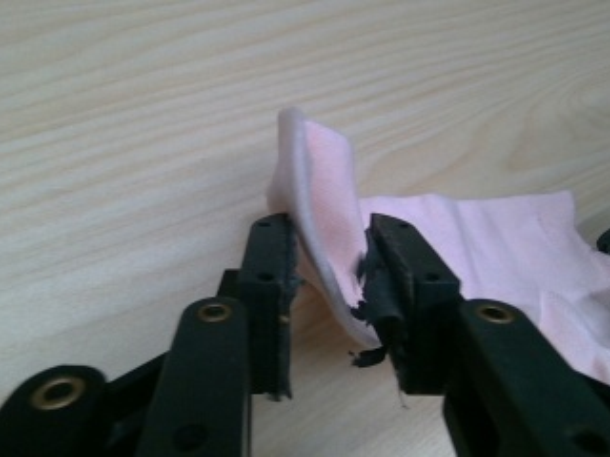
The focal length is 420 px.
Is the spot at (323, 33) or the spot at (607, 368) the nearer one?
A: the spot at (607, 368)
B: the spot at (323, 33)
A: the spot at (607, 368)
Camera-to-spot at (281, 84) range?
A: 10.2 cm
B: 17.9 cm
B: 17.9 cm
Work out which of the spot at (317, 185) and the spot at (424, 372) is closer to the camera.
A: the spot at (317, 185)
B: the spot at (424, 372)
B: the spot at (424, 372)
Find which of the spot at (332, 33) and the spot at (214, 284) lies farther from the camera.
A: the spot at (332, 33)
B: the spot at (214, 284)
A: the spot at (332, 33)
